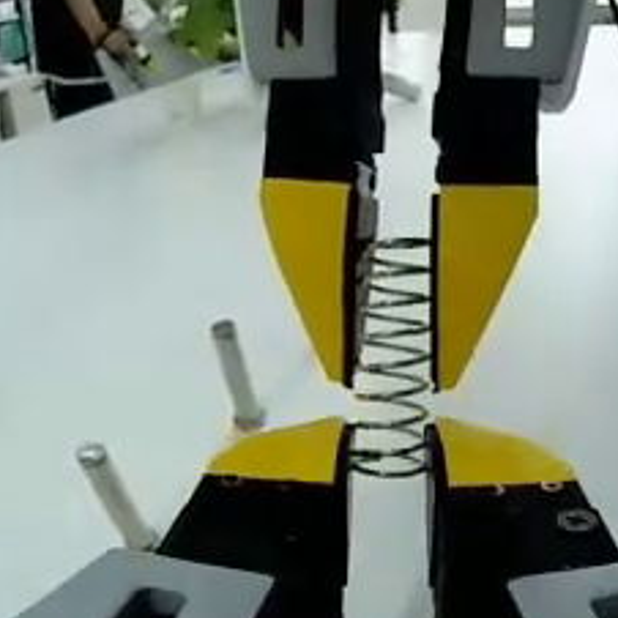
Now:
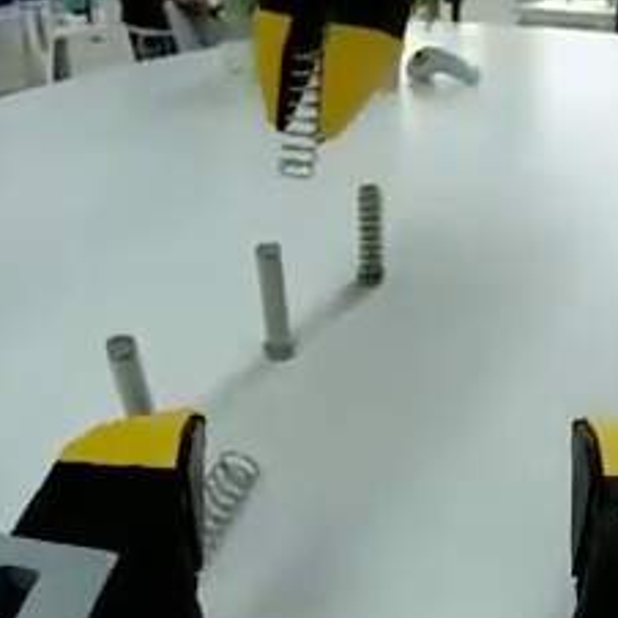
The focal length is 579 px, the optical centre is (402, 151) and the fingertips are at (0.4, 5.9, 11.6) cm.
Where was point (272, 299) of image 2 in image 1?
[233, 375]
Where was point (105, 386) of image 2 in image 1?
[86, 489]
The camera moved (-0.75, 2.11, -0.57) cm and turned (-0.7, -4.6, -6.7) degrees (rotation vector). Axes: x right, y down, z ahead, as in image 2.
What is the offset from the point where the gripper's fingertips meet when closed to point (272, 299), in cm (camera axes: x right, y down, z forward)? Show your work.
Match in image 1: (233, 375)
Lens distortion: too large to triangulate
Depth by eye ≈ 25.4 cm
Right of the camera ≈ -5.9 cm
Down from the camera ≈ 6.8 cm
Offset = (right, down, depth) − fingertips = (-5.9, 6.8, 25.4) − (0.4, 5.9, 11.6) = (-6.3, 0.9, 13.8) cm
Would the fingertips close on that exact spot? no
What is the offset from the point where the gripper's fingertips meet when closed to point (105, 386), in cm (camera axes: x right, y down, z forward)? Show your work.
Match in image 1: (86, 489)
Lens distortion: too large to triangulate
Depth by eye ≈ 23.1 cm
Right of the camera ≈ -14.0 cm
Down from the camera ≈ 11.1 cm
Offset = (right, down, depth) − fingertips = (-14.0, 11.1, 23.1) − (0.4, 5.9, 11.6) = (-14.4, 5.2, 11.5) cm
Would the fingertips close on that exact spot? no
